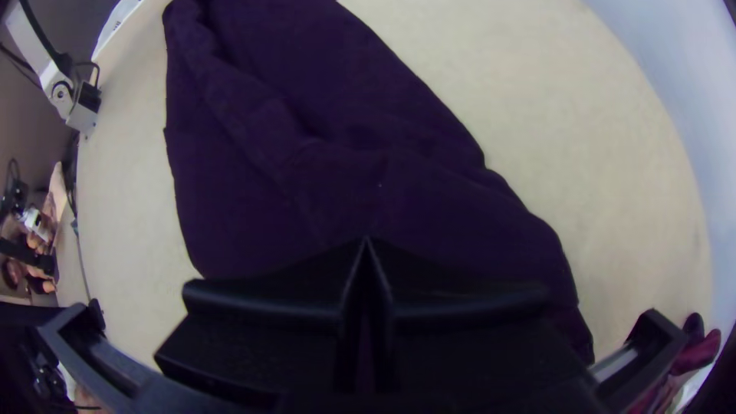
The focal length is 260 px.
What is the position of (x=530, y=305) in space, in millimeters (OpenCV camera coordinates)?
(28, 23, 35)

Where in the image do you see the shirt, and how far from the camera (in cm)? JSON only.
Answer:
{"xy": [345, 185], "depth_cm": 14.1}

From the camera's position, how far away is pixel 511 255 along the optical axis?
0.117 m

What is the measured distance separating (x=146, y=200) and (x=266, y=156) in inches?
6.65

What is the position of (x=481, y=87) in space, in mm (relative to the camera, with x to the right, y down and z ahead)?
(79, -61, 164)

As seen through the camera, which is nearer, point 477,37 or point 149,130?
point 477,37

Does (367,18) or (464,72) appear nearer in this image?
(464,72)

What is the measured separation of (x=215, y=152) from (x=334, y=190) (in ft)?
0.292

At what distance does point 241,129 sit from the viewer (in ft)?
0.495

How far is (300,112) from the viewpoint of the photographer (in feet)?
0.510

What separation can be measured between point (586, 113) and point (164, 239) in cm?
36.8

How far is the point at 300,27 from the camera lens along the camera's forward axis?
0.178m

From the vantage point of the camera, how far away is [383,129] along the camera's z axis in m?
0.144

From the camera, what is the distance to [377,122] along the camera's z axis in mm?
146

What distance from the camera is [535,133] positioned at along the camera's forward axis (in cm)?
15.2

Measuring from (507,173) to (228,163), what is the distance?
17.7 cm

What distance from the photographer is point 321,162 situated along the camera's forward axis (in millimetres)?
143

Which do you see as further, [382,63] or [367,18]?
[367,18]
